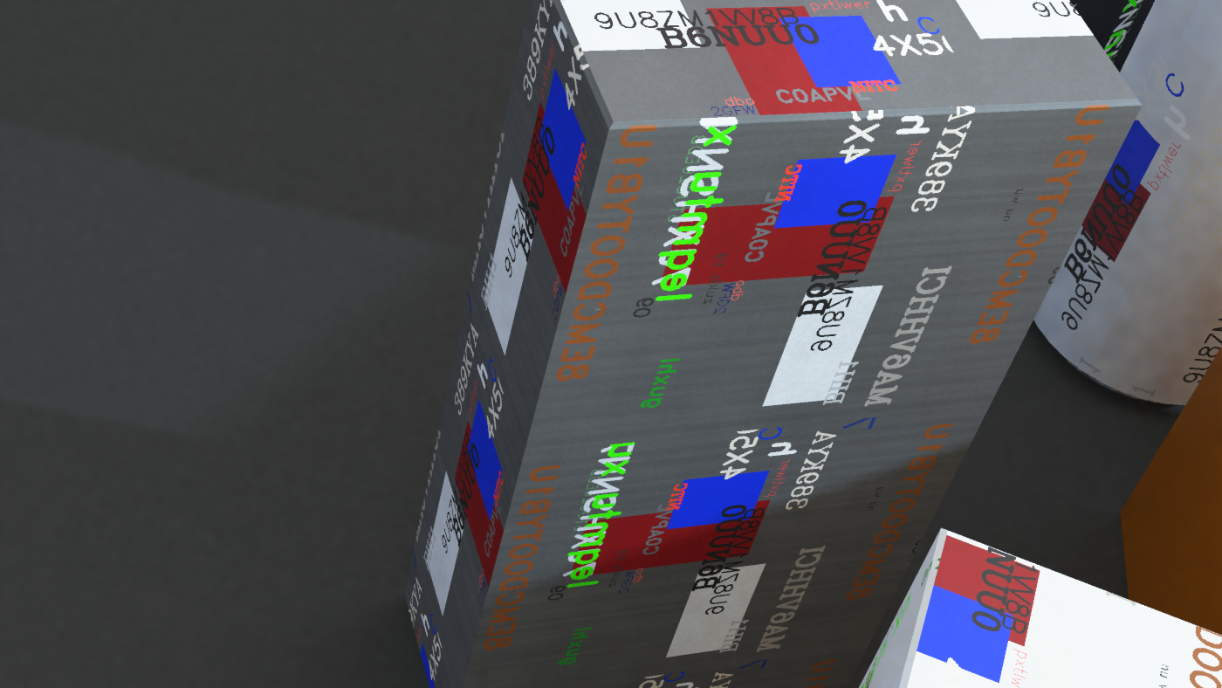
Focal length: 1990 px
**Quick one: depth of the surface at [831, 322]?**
Approximately 343 mm.

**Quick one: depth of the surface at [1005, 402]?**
Approximately 518 mm.

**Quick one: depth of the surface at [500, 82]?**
Approximately 567 mm.

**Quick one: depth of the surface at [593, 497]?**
Approximately 361 mm.

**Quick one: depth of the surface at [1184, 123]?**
Approximately 469 mm.

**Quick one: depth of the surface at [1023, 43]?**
Approximately 328 mm.

